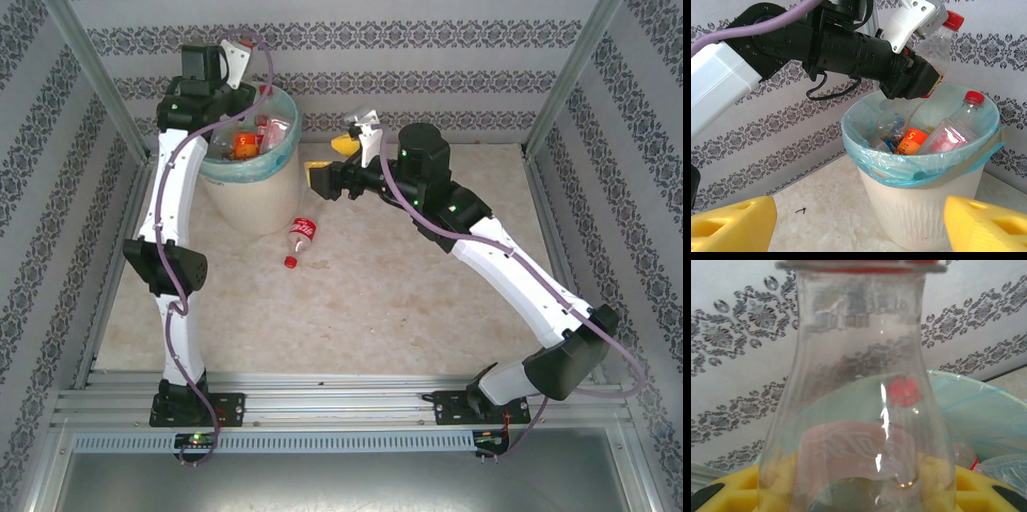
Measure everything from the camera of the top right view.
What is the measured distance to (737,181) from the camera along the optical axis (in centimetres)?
66.5

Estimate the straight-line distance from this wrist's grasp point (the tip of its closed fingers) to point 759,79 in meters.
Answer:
0.182

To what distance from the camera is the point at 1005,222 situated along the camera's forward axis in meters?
0.070

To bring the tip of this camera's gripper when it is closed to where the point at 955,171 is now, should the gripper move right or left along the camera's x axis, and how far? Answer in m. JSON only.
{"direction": "right", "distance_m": 0.130}

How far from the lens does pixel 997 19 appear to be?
1.356ft

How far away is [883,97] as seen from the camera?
18.43 inches

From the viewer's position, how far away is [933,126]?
0.490 m

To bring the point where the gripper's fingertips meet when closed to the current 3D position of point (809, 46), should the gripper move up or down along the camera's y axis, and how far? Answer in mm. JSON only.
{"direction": "up", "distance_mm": 122}

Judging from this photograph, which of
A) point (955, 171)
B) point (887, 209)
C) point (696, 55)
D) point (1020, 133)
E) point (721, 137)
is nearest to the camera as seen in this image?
point (696, 55)

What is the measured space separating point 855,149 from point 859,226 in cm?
30.3

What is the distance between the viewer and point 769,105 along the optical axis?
0.630 metres

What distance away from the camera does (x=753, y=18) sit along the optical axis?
0.627 ft

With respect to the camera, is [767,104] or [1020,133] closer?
[1020,133]

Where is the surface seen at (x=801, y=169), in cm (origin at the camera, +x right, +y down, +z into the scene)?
(-22.0, 15.9, 78.7)

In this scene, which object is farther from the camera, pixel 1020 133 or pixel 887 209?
pixel 1020 133

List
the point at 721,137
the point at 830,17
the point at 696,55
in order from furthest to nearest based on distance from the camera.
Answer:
the point at 721,137 → the point at 830,17 → the point at 696,55

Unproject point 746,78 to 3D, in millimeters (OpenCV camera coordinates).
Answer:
(-115, -50, 208)

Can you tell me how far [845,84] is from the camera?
75.2 centimetres

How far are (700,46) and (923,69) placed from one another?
0.251 m

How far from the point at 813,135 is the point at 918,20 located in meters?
0.584

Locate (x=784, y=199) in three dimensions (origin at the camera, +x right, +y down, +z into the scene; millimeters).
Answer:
(-238, 227, 657)

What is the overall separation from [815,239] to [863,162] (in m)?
0.327

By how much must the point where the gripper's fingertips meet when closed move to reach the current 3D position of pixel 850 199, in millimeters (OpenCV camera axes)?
(-27, 174, 515)

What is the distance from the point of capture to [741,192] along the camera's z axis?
2.250ft

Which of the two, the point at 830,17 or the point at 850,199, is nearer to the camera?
the point at 830,17

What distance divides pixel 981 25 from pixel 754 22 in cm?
45.6

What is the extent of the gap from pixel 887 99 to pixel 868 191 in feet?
0.670
